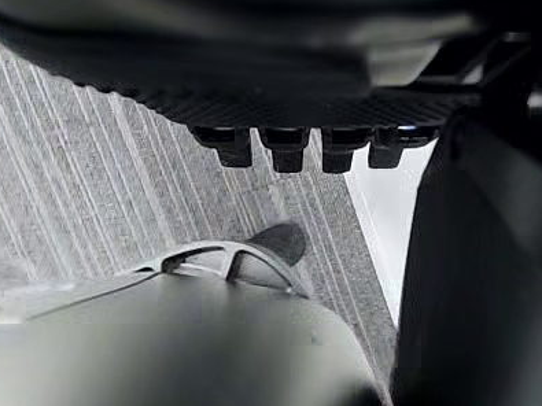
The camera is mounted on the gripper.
1. i need the depth for pixel 67,328
Measure in centimetres.
8.9
2. Pixel 118,211 is how far from the camera in centimetres?
61.1
3. how far apart pixel 365,117 and pixel 172,207
Measure in centimetres.
55.6
4. is pixel 172,207 closer than 90 centimetres to the camera
Yes.
